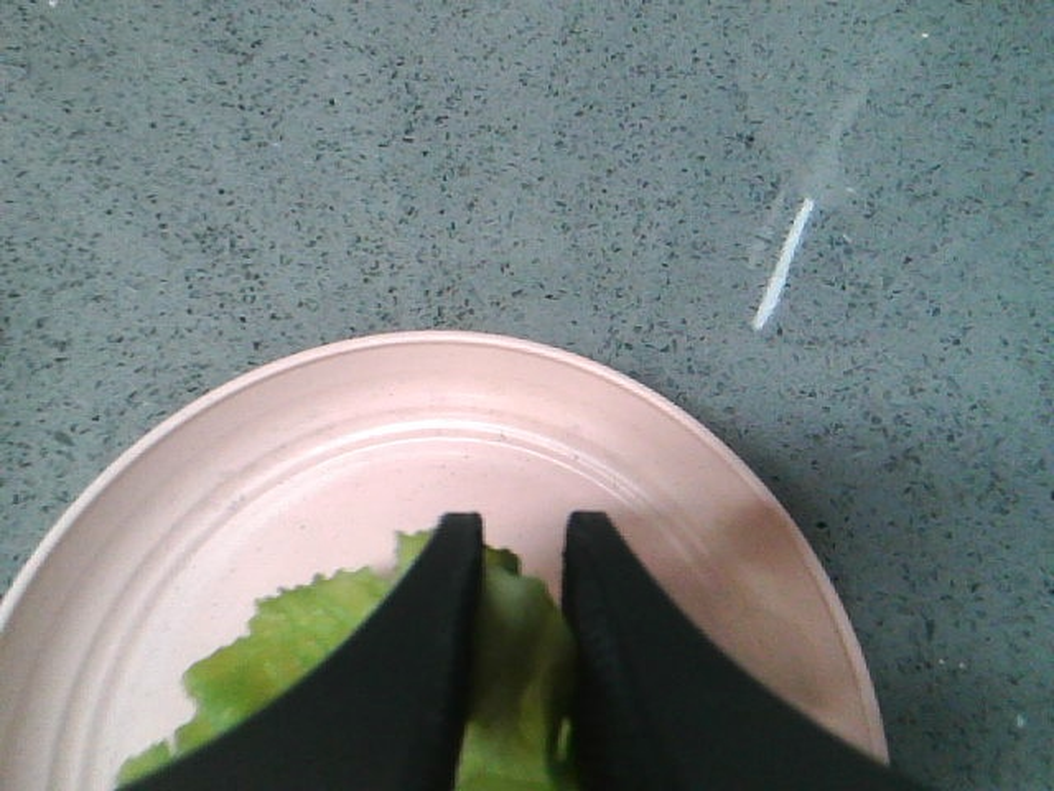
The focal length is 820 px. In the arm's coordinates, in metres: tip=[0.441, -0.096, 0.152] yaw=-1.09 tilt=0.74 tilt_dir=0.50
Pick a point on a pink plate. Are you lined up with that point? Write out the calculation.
Pink plate: pixel (284, 478)
Spot straight below the gripper: (526, 573)
Error right in the picture ≈ -0.062 m
Error up in the picture ≈ 0.036 m
Picture right, in the arm's axes = (cos(yaw), sin(yaw)) = (cos(-1.09), sin(-1.09)) = (0.462, -0.887)
Picture up, in the arm's axes = (-sin(yaw), cos(yaw)) = (0.887, 0.462)
Move = error right * picture right + error up * picture up = -0.062 * (0.462, -0.887) + 0.036 * (0.887, 0.462) = (0.003, 0.072) m
Target = tip + move = (0.441, -0.096) + (0.003, 0.072) = (0.444, -0.024) m
Distance to move = sqrt(0.003^2 + 0.072^2) = 0.072 m
Lined up (within 0.02 m)? 0.072 >= 0.02, so no
